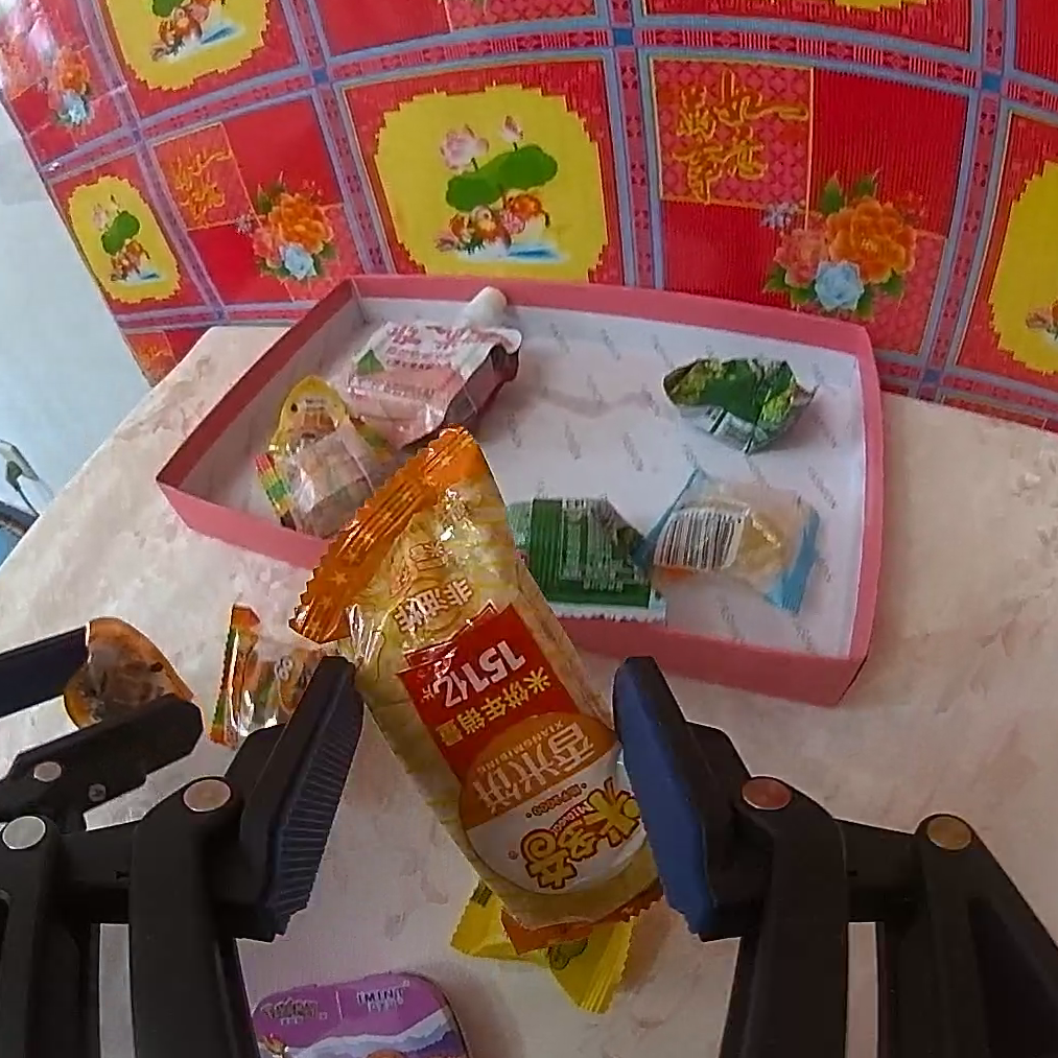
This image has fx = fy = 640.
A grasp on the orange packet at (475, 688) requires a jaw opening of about 3.8 cm.
